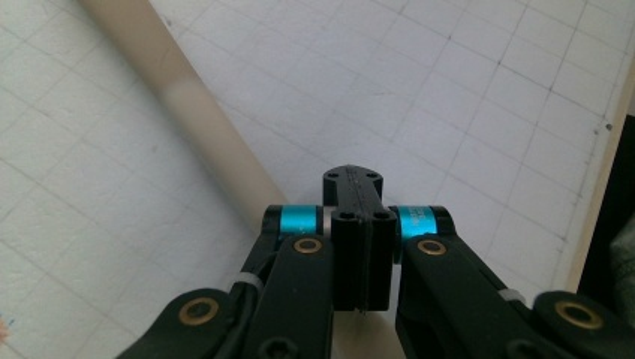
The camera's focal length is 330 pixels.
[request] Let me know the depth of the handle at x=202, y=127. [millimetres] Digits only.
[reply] 116
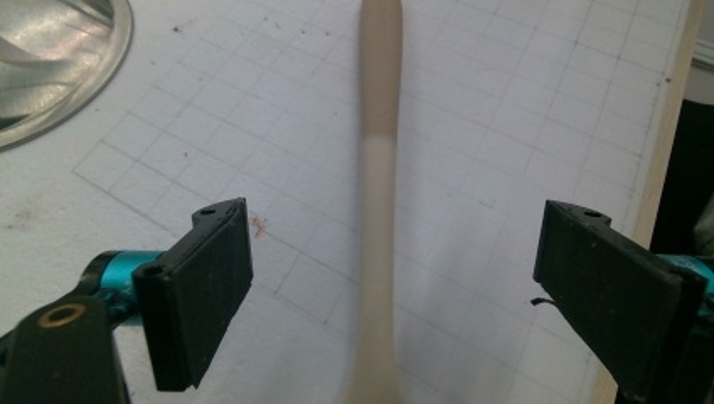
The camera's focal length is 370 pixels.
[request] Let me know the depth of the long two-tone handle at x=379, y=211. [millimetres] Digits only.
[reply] 164
